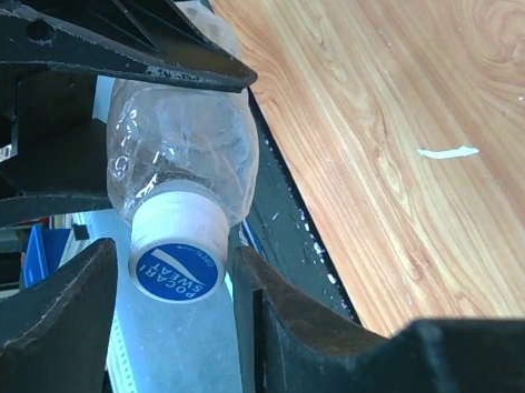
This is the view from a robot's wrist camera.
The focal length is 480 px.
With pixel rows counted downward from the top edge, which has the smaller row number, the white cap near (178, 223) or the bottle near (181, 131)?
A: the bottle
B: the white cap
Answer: A
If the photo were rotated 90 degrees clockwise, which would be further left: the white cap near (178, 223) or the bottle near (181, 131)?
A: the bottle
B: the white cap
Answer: B
